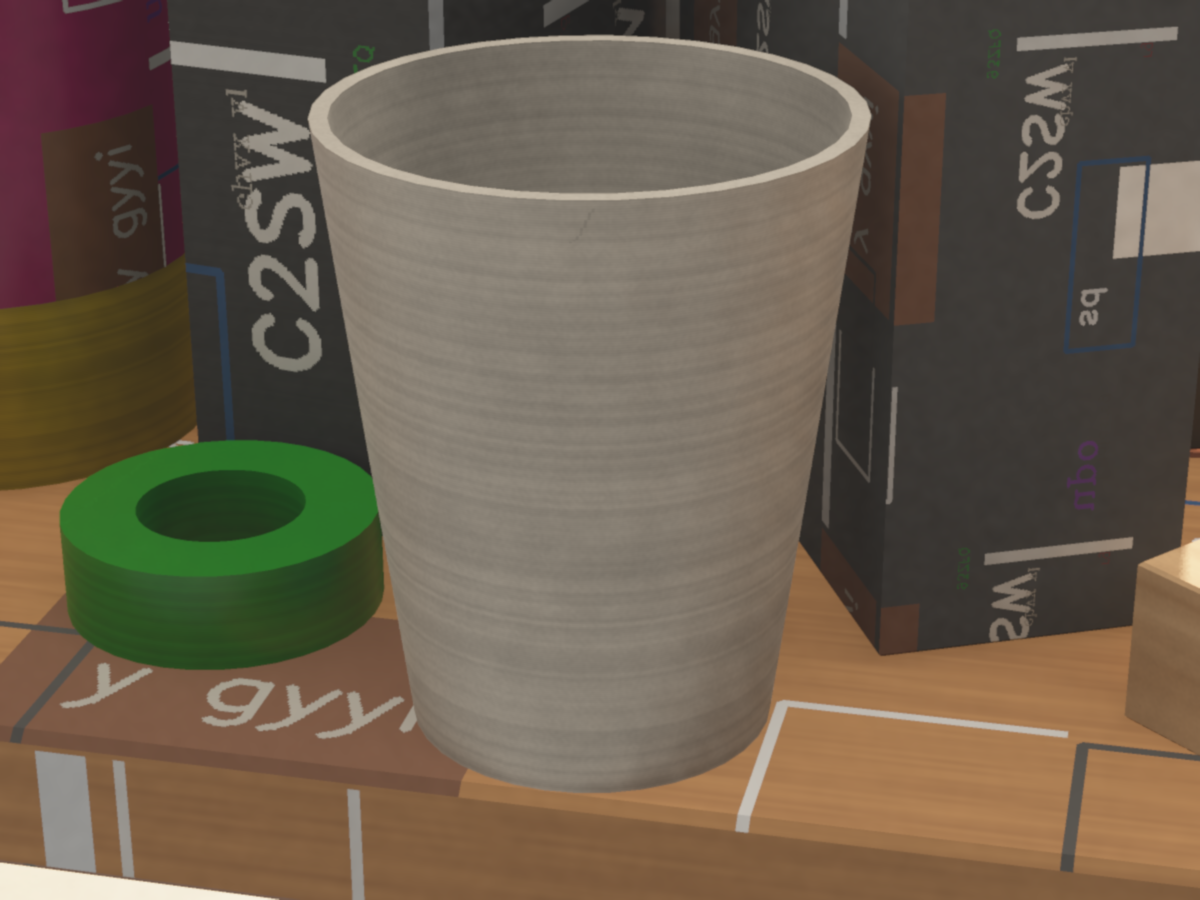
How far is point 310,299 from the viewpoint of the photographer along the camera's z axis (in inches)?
20.27

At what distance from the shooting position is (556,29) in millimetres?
536

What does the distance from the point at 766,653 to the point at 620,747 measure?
0.031 meters

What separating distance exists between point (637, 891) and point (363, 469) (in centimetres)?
11.8

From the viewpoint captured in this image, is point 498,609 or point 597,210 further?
point 498,609

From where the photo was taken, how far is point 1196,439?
56.6cm

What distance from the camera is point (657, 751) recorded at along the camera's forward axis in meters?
0.442

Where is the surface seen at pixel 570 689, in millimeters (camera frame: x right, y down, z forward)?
(-5, 39, 433)

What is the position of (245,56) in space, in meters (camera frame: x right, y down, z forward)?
(-0.066, -0.074, 0.500)

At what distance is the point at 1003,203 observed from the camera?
17.82 inches

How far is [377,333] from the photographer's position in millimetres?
418

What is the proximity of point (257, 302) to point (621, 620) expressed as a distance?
0.426ft

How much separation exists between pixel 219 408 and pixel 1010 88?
17.8cm

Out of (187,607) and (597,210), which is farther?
(187,607)

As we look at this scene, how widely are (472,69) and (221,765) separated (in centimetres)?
12.8

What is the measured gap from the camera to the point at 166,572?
1.564ft

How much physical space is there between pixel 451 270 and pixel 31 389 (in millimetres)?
173

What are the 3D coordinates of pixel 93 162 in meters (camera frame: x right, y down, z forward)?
(-0.101, -0.058, 0.533)

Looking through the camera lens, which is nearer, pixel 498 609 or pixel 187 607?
pixel 498 609

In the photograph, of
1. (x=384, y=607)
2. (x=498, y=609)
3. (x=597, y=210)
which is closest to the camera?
(x=597, y=210)

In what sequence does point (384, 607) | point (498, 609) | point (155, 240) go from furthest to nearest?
point (155, 240) > point (384, 607) > point (498, 609)

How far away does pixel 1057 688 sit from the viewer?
476 mm

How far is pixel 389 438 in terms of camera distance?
42.8 centimetres
